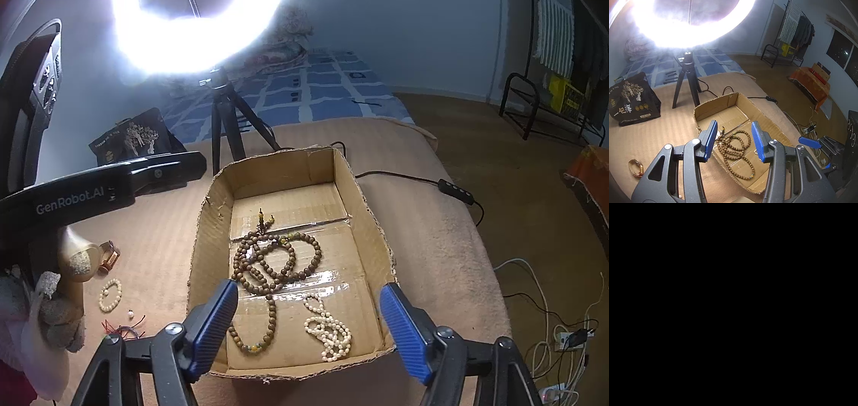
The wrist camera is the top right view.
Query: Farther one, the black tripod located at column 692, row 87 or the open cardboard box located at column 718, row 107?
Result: the open cardboard box
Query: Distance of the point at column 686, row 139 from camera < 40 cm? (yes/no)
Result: yes
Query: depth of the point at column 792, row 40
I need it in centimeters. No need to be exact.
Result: approx. 160 cm
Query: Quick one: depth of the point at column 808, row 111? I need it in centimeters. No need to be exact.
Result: approx. 98 cm
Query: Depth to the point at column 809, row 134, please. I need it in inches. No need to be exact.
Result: approx. 28 in
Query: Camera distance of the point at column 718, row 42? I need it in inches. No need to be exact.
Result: approx. 56 in
